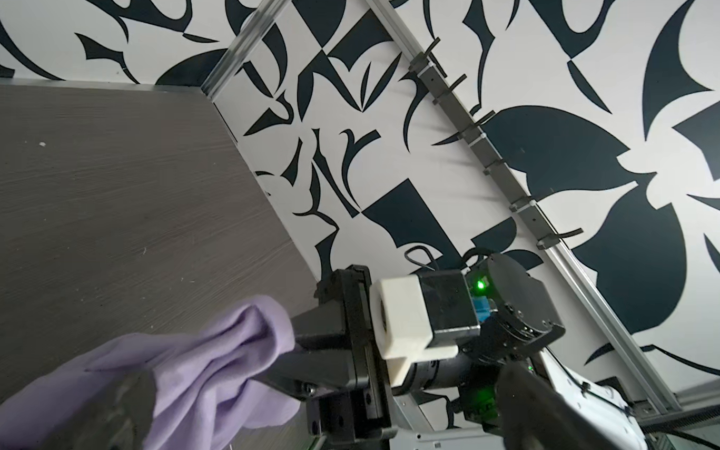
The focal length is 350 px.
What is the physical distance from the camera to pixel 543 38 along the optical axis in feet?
1.964

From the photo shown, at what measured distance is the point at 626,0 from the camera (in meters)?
0.550

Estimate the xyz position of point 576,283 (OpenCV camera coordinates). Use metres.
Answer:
(0.371, 0.090, 0.676)

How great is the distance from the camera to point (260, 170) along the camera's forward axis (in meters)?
0.885

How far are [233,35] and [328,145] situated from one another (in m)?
0.337

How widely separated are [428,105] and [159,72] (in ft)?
1.909

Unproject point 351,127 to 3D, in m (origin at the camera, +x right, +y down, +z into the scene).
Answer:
(-0.021, -0.204, 0.763)

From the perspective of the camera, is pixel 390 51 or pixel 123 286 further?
pixel 390 51

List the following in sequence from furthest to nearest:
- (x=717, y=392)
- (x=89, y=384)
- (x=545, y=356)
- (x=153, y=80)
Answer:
(x=153, y=80)
(x=717, y=392)
(x=545, y=356)
(x=89, y=384)

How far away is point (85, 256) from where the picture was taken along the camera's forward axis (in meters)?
0.460

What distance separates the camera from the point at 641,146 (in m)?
0.598

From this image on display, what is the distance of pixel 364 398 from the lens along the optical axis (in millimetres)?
237

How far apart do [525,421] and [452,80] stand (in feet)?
2.152

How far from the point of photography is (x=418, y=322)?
17.5cm

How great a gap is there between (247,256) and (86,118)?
1.208 ft

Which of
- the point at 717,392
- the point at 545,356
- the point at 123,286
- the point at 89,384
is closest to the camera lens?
the point at 89,384

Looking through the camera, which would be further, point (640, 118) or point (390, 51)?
point (390, 51)

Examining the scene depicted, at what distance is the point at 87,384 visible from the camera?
0.690ft

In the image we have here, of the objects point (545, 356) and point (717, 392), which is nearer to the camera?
point (545, 356)

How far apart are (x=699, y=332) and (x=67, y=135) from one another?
105.3 cm

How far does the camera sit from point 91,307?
17.39 inches

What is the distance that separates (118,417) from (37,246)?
50.7 centimetres

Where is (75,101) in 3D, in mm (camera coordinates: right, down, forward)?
(-493, -199, 540)
